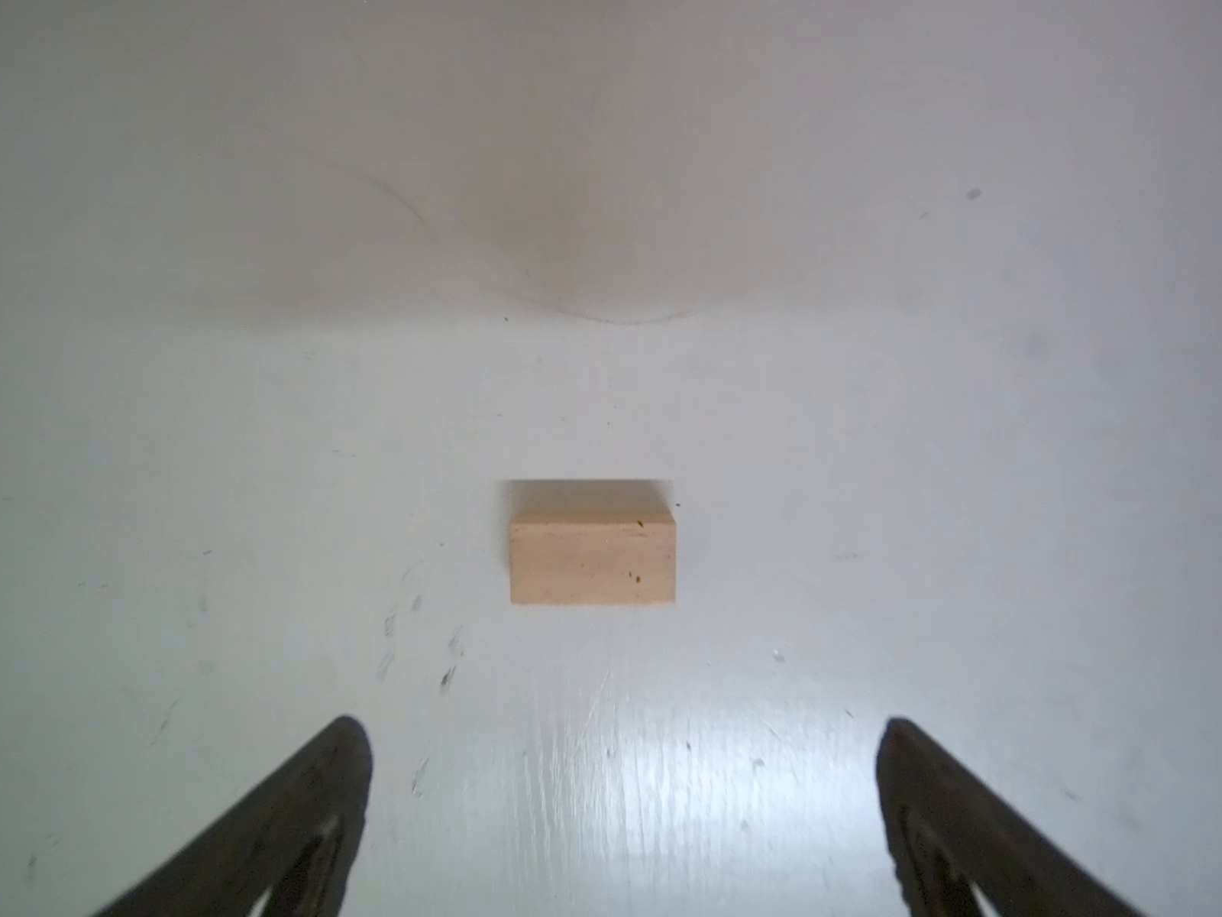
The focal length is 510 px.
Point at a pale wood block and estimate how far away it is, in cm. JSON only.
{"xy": [582, 558], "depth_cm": 17.8}
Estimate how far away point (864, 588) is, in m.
0.194
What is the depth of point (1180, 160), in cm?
18.1
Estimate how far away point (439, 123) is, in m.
0.178
